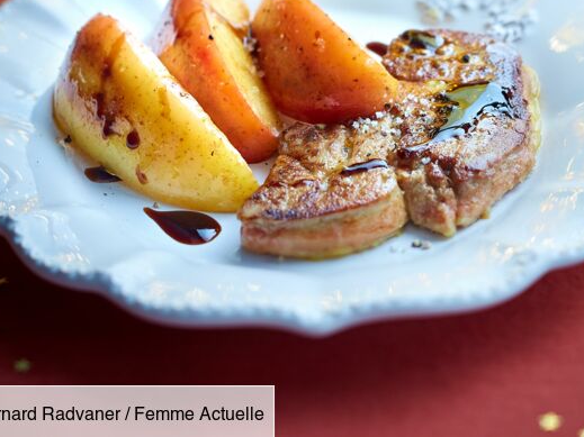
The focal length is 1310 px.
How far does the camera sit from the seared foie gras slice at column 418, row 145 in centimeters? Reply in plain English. Around 39 centimeters.
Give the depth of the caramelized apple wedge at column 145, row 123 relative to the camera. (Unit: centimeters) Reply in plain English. The caramelized apple wedge at column 145, row 123 sits about 39 centimeters away.
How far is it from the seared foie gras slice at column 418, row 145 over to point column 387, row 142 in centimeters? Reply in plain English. Straight line: 1 centimeter.
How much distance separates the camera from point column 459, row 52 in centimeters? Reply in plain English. Depth: 43 centimeters.
